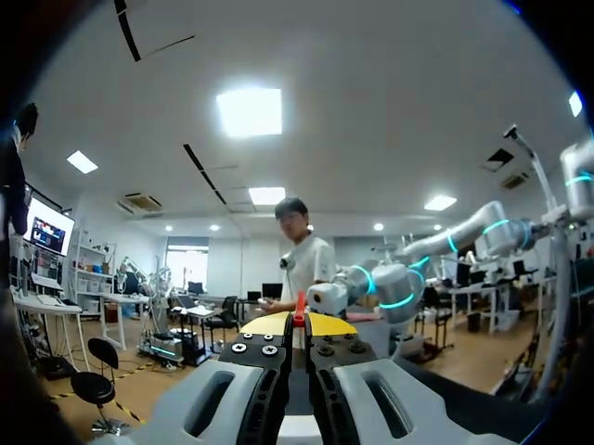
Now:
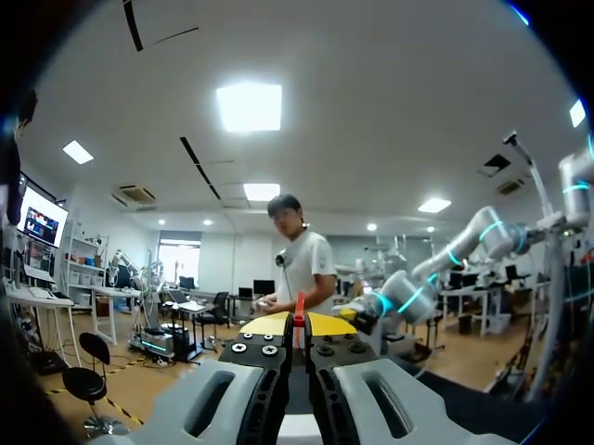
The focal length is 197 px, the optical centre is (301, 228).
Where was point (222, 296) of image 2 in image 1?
[230, 300]
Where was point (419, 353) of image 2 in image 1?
[429, 353]
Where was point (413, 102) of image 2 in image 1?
[413, 100]
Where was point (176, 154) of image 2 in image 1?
[180, 161]
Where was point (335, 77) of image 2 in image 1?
[334, 78]
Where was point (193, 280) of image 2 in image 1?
[201, 285]
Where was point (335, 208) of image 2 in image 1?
[341, 209]
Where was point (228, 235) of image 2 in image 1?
[235, 239]
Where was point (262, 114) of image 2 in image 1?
[263, 119]
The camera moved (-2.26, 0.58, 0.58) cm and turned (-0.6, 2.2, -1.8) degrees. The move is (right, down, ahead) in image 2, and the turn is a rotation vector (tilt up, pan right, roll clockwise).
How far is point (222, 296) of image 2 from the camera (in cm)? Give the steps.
In image 1: (230, 300)
Lens distortion: too large to triangulate
Estimated depth ~ 278.4 cm
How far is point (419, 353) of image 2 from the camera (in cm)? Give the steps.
In image 1: (429, 353)
Lens distortion: too large to triangulate
Estimated depth ~ 192.2 cm
